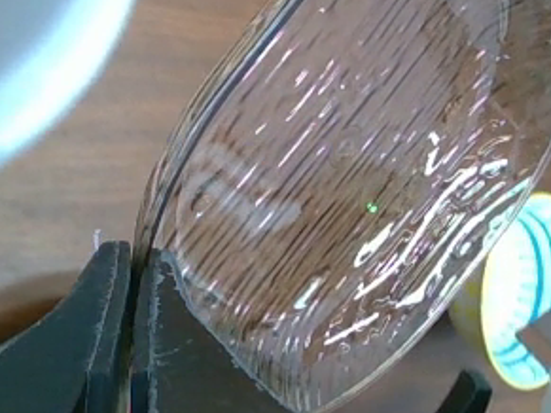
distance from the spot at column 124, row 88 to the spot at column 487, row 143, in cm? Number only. 19.8
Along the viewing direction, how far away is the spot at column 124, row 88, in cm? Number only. 35.3
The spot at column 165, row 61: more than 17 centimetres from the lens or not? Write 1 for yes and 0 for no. 1
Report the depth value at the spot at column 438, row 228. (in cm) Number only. 21.2
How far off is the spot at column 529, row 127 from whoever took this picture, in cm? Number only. 21.5
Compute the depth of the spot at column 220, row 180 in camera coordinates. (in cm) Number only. 15.7
